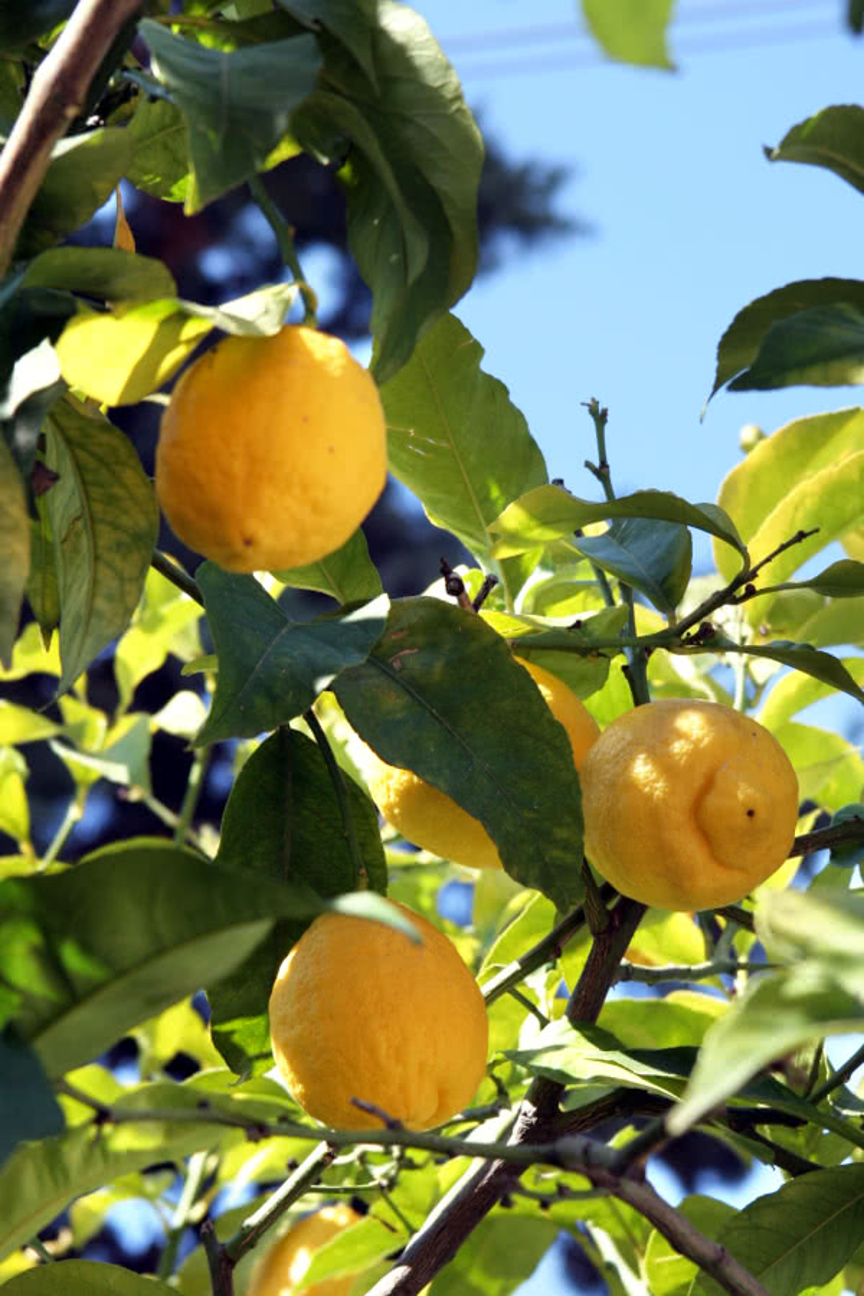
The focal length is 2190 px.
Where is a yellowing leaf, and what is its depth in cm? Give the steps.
Pixel: (127, 349)
Edge pixels: (61, 369), (212, 326)
Size in pixels = √((212 - 61)² + (369 - 326)²) = 157 px
Actual size ≈ 4.4 cm
Distance = focal length · actual size / size in pixels = 2190 · 4.4 / 157 = 61.4 cm
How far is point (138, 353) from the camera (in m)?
0.608
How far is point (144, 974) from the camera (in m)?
0.530
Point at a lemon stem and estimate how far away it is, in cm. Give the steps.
Pixel: (625, 591)
Edge pixels: (594, 398), (642, 703)
Size in pixels = √((642 - 594)² + (703 - 398)²) = 309 px
Actual size ≈ 11.2 cm
Distance = focal length · actual size / size in pixels = 2190 · 11.2 / 309 = 79.4 cm
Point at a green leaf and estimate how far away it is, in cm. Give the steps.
Pixel: (288, 853)
Edge pixels: (239, 1072), (314, 743)
Size in pixels = √((314 - 239)² + (1072 - 743)²) = 337 px
Actual size ≈ 11.1 cm
Distance = focal length · actual size / size in pixels = 2190 · 11.1 / 337 = 72.1 cm
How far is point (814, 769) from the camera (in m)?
0.991
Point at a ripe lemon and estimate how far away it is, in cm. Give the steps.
Pixel: (271, 451)
Edge pixels: (208, 555), (337, 339)
Size in pixels = √((337 - 208)² + (555 - 339)²) = 252 px
Actual size ≈ 6.8 cm
Distance = focal length · actual size / size in pixels = 2190 · 6.8 / 252 = 59.1 cm
